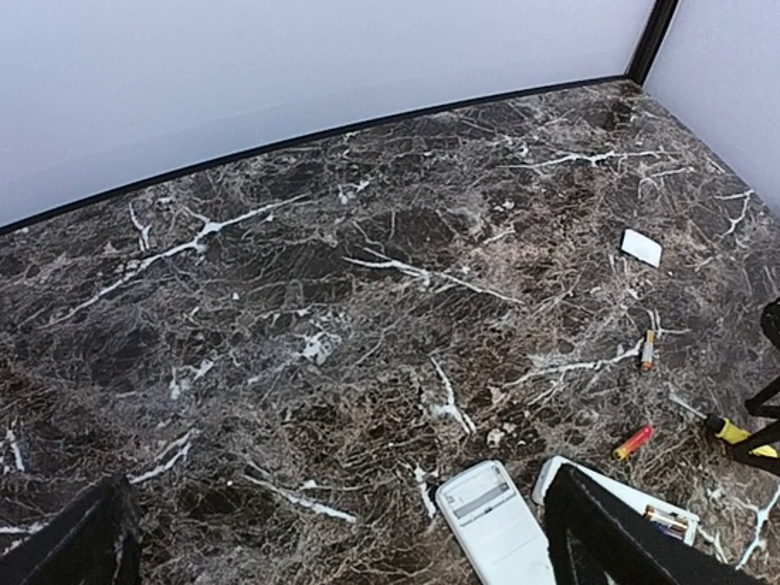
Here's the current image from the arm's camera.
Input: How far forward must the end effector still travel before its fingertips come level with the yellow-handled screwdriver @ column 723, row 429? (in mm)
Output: roughly 162 mm
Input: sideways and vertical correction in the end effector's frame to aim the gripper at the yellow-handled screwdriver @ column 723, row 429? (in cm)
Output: 34.7 cm to the right, then 19.1 cm down
